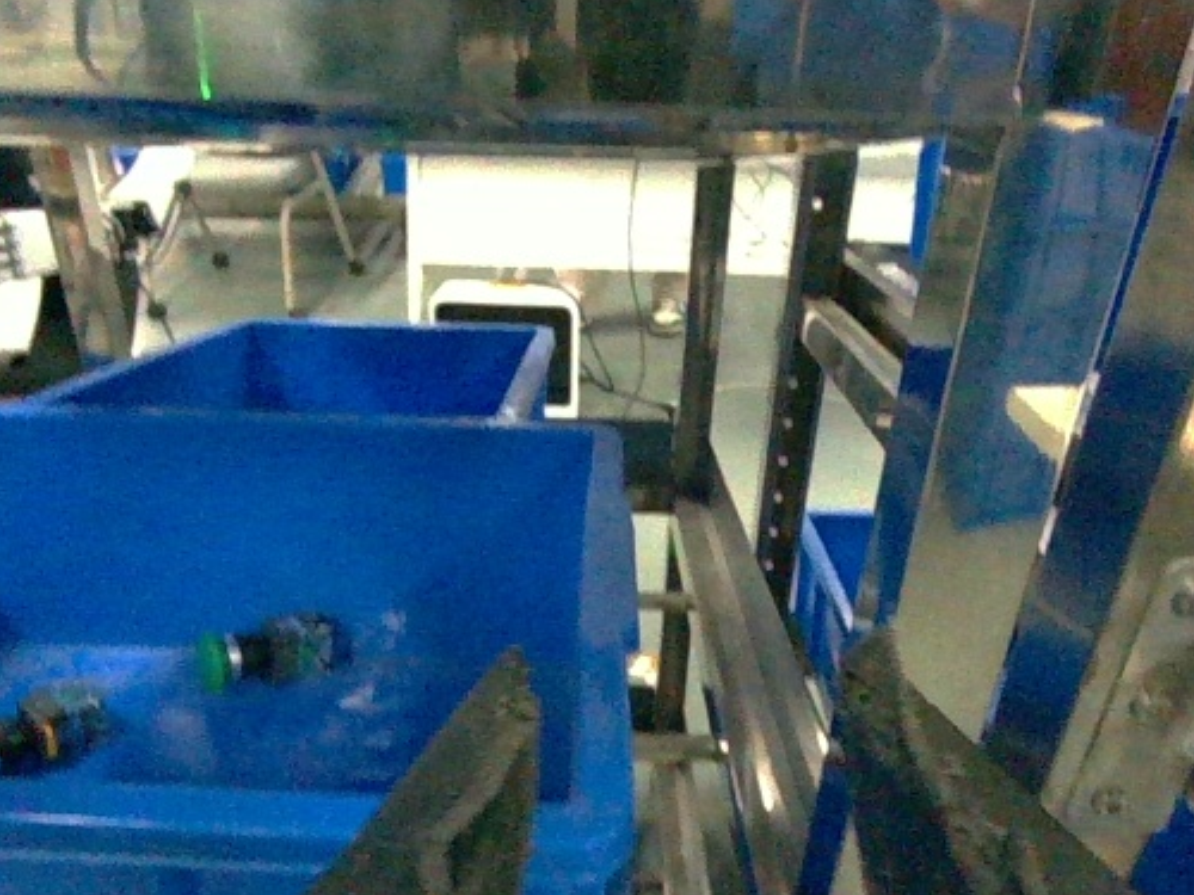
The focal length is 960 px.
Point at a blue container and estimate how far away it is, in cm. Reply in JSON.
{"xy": [302, 368], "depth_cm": 103.5}
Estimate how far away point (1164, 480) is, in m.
0.296
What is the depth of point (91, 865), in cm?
27.6
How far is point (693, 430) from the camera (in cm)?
101.8
